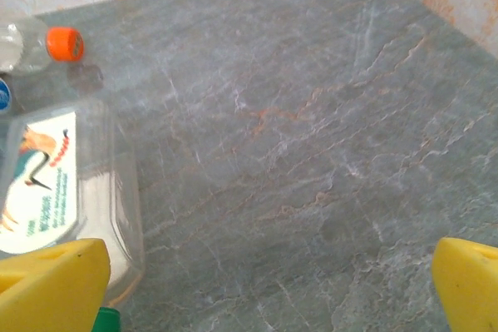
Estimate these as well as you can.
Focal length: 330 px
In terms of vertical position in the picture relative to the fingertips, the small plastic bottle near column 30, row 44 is further up.
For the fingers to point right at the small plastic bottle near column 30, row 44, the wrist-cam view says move up.
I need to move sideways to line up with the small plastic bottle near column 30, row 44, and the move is 21.3cm to the left.
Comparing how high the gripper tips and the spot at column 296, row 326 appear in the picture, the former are higher.
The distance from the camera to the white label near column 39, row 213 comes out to 14.1cm.
